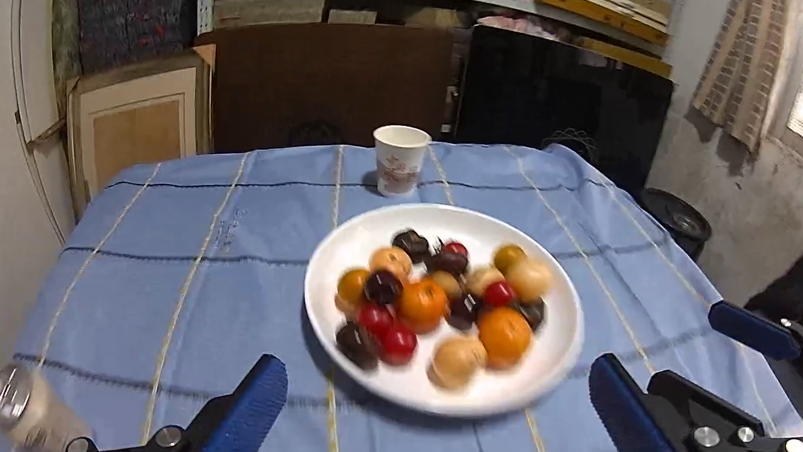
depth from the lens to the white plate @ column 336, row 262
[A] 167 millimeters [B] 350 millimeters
B
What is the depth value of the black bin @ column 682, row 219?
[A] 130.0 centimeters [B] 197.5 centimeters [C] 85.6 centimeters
A
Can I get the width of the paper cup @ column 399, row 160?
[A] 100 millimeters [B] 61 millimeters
B
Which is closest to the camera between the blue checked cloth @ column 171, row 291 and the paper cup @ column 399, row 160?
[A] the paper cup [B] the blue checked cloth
B
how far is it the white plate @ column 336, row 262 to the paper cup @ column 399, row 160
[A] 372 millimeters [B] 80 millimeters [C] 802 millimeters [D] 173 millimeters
D
